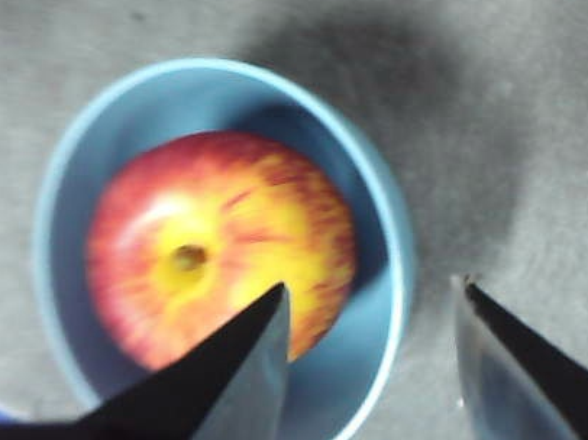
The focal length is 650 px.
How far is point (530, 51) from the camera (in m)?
0.203
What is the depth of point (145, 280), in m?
0.180
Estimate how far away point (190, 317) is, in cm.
17.6
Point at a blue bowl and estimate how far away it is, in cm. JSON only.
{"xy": [165, 102], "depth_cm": 20.2}
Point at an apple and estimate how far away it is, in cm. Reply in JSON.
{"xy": [213, 217], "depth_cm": 17.3}
